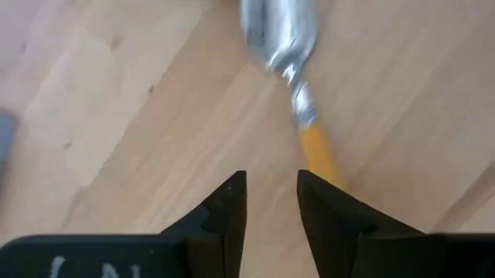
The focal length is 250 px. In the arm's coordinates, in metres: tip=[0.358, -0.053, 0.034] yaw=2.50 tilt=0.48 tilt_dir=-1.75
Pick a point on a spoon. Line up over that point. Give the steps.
Spoon: pixel (289, 65)
Spot straight below the gripper: (282, 178)
Offset right in the picture ≈ 0.005 m
Offset up in the picture ≈ 0.070 m
Picture right, in the arm's axes = (cos(yaw), sin(yaw)) = (cos(2.50), sin(2.50)) = (-0.801, 0.598)
Picture up, in the arm's axes = (-sin(yaw), cos(yaw)) = (-0.598, -0.801)
Move = offset right × picture right + offset up × picture up = 0.005 × (-0.801, 0.598) + 0.070 × (-0.598, -0.801) = (-0.046, -0.053) m
Target = tip + move = (0.358, -0.053) + (-0.046, -0.053) = (0.312, -0.106) m
Length of the move = √((-0.046)² + (-0.053)²) = 0.070 m
Already lined up (within 0.02 m)? 0.070 ≥ 0.02, so no
